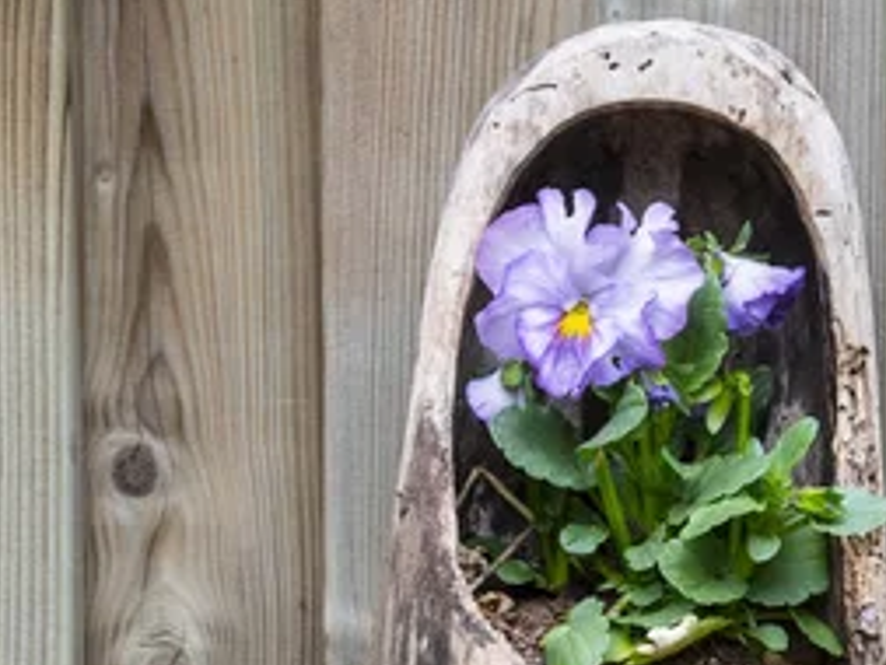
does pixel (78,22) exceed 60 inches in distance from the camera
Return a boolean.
false
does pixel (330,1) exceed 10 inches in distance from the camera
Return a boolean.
true
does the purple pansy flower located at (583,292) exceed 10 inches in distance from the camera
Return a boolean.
true
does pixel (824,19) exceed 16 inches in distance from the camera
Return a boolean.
true
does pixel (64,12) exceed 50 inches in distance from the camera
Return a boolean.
false
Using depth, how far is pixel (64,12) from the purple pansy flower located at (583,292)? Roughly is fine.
Straight line: 6 inches.
